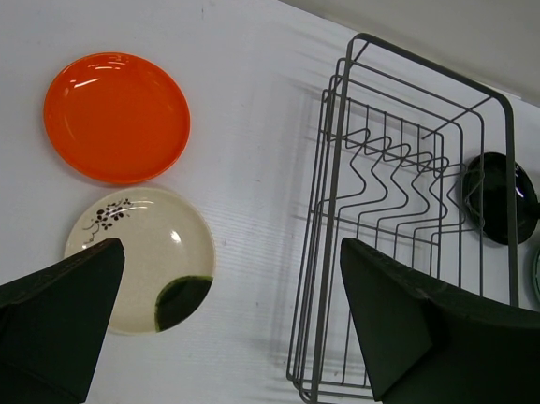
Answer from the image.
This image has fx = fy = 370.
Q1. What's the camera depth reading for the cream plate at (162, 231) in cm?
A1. About 39.9 centimeters

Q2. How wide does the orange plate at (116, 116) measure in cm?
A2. About 15.1 centimeters

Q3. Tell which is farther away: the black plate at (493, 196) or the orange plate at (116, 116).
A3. The black plate

